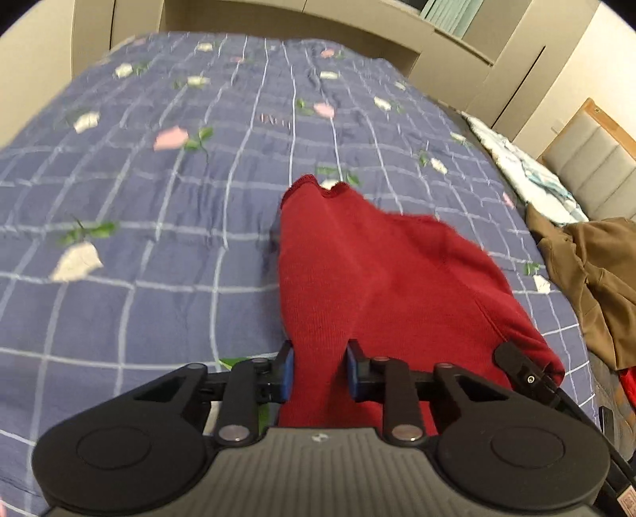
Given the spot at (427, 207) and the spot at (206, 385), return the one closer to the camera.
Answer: the spot at (206, 385)
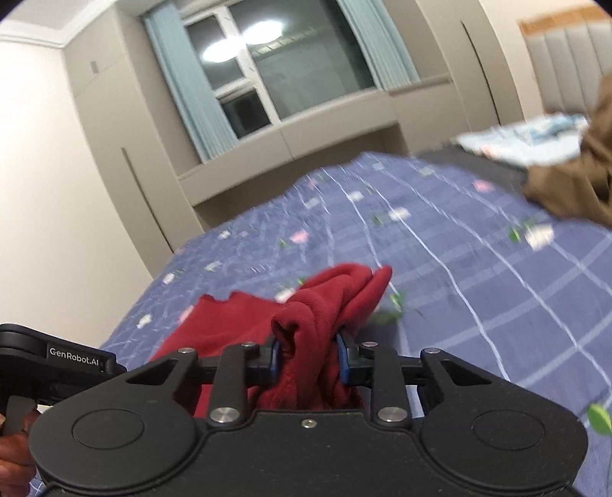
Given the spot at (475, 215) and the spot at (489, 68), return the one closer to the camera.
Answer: the spot at (475, 215)
